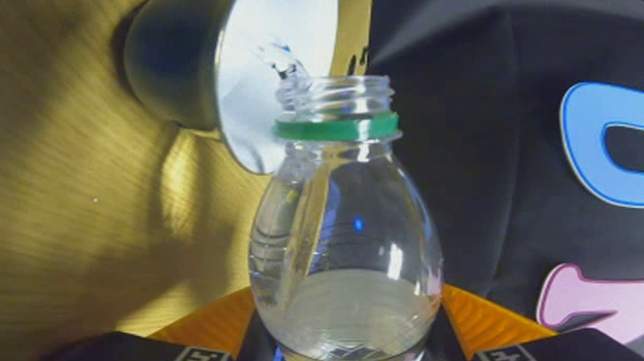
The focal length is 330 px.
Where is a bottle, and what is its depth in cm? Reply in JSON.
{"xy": [344, 260], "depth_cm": 8.7}
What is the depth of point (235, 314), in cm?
10.1
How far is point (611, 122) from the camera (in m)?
0.406
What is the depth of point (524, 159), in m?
0.440
